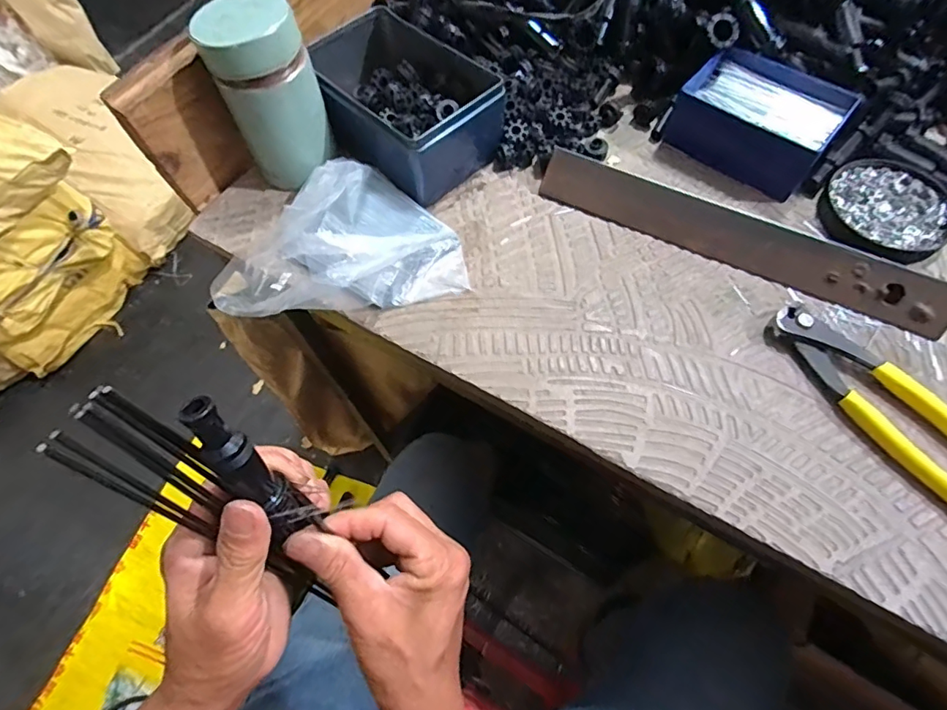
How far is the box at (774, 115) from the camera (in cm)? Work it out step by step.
Edge pixels: (684, 84), (825, 155)
True size ≈ 12.5 cm
Apparent size = √((825 - 684)² + (155 - 84)²) = 158 px
Focal length ≈ 510 px
Distance = focal length · true size / apparent size = 510 · 12.5 / 158 = 40.3 cm
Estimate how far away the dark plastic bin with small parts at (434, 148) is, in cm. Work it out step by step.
Edge pixels: (310, 44), (488, 163)
True size ≈ 17.4 cm
Apparent size = √((488 - 310)² + (163 - 44)²) = 214 px
Distance = focal length · true size / apparent size = 510 · 17.4 / 214 = 41.5 cm
